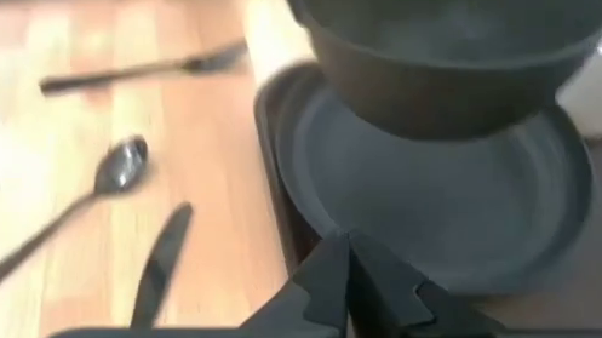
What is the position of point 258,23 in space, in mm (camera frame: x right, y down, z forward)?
(-48, -167, 460)

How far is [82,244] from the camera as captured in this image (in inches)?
11.90

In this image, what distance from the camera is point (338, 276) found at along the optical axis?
75 mm

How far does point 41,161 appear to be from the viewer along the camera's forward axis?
348mm

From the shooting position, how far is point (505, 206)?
31.6 cm

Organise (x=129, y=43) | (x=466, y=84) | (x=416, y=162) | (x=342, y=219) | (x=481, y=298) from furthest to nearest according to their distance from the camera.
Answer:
(x=129, y=43)
(x=416, y=162)
(x=342, y=219)
(x=481, y=298)
(x=466, y=84)

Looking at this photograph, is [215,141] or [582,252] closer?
[582,252]

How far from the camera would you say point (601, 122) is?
0.330 m

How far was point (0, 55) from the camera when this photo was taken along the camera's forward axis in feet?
1.408

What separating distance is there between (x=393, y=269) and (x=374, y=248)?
1.2 cm

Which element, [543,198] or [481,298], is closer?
[481,298]

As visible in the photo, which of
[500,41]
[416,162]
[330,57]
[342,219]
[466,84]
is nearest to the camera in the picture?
[466,84]

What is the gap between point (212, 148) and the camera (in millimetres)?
355

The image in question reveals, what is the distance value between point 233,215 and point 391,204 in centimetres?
12.9

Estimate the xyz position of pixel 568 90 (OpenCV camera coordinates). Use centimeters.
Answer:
(22.7, -6.6, 32.5)

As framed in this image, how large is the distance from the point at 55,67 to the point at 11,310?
0.258 metres

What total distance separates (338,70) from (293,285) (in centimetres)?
13.5

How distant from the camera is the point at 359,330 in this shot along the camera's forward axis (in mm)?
88

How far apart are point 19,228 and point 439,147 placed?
0.356 meters

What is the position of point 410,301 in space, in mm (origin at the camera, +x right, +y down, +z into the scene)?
(19, 23, 65)

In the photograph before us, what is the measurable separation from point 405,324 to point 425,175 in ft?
0.954

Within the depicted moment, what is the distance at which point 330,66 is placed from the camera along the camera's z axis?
0.625 ft

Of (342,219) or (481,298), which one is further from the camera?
(342,219)
